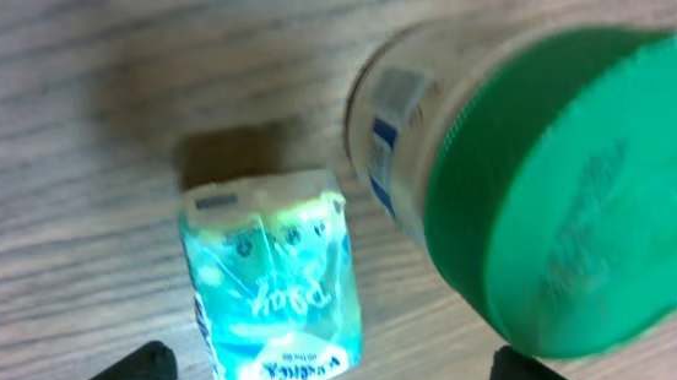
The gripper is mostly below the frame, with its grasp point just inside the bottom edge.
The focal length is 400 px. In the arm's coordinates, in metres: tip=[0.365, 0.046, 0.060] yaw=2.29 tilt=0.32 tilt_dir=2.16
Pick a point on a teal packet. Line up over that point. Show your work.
Teal packet: pixel (263, 224)
Where the gripper would land: (309, 288)
Error right in the picture ~ -0.011 m
Error up in the picture ~ 0.022 m
Picture right, in the arm's axes = (cos(yaw), sin(yaw)) = (cos(2.29), sin(2.29)) = (-0.659, 0.752)
Picture up, in the arm's axes = (-sin(yaw), cos(yaw)) = (-0.752, -0.659)
Move = error right * picture right + error up * picture up = -0.011 * (-0.659, 0.752) + 0.022 * (-0.752, -0.659) = (-0.009, -0.023) m
Target = tip + move = (0.365, 0.046) + (-0.009, -0.023) = (0.356, 0.023) m
Length of the move = sqrt((-0.009)**2 + (-0.023)**2) = 0.025 m
Lined up before the move (within 0.02 m)? 0.025 >= 0.02, so no
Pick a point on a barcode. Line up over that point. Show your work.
Barcode: pixel (401, 87)
Where the gripper would land: (309, 288)
Error right in the picture ~ 0.027 m
Error up in the picture ~ 0.057 m
Picture right, in the arm's axes = (cos(yaw), sin(yaw)) = (cos(2.29), sin(2.29)) = (-0.659, 0.752)
Picture up, in the arm's axes = (-sin(yaw), cos(yaw)) = (-0.752, -0.659)
Move = error right * picture right + error up * picture up = 0.027 * (-0.659, 0.752) + 0.057 * (-0.752, -0.659) = (-0.061, -0.017) m
Target = tip + move = (0.365, 0.046) + (-0.061, -0.017) = (0.304, 0.029) m
Length of the move = sqrt((-0.061)**2 + (-0.017)**2) = 0.063 m
Lined up before the move (within 0.02 m)? 0.063 >= 0.02, so no
